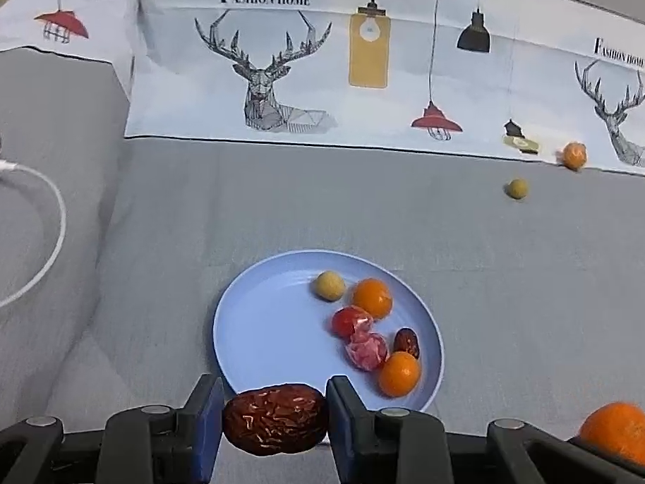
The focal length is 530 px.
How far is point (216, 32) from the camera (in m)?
0.689
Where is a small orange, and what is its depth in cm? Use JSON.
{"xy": [574, 155], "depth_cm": 67.8}
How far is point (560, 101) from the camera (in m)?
0.766
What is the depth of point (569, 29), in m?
0.707
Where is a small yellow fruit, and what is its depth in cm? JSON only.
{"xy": [516, 189], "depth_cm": 62.6}
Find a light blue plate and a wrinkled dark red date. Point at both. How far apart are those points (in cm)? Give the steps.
Light blue plate: at (264, 311), depth: about 47.1 cm
Wrinkled dark red date: at (275, 420), depth: about 12.8 cm
Offset across the image: about 1.4 cm
Depth offset = 47.1 - 12.8 = 34.3 cm
Straight-line distance = sqrt(offset across the image^2 + depth offset^2) = sqrt(1.4^2 + 34.3^2) = 34.3 cm
